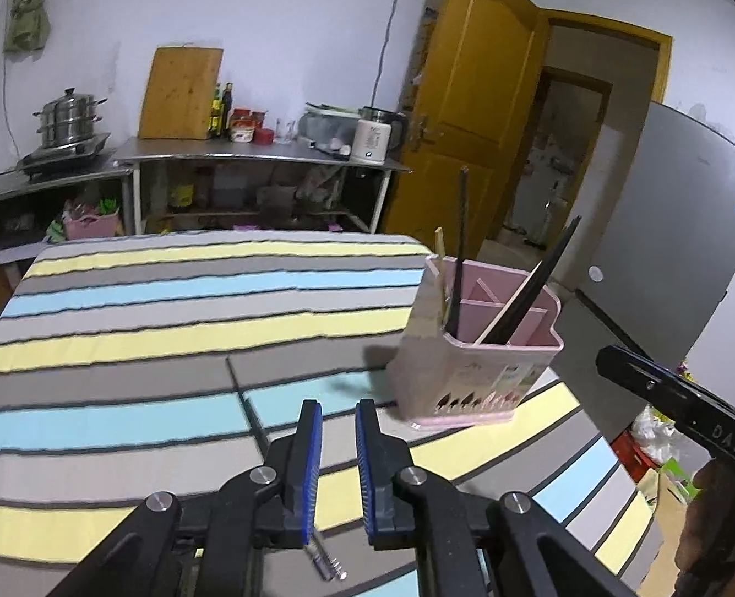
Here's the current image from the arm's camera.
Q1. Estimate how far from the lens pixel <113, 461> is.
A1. Pixel <113, 461> lies at roughly 192 mm from the camera.

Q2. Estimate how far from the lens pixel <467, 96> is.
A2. Pixel <467, 96> lies at roughly 1420 mm from the camera.

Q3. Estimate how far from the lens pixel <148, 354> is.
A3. Pixel <148, 354> lies at roughly 296 mm from the camera.

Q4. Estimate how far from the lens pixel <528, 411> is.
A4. Pixel <528, 411> lies at roughly 368 mm from the camera.

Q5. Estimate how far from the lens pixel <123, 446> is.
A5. Pixel <123, 446> lies at roughly 207 mm from the camera.

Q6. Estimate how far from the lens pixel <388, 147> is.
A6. Pixel <388, 147> lies at roughly 1324 mm from the camera.

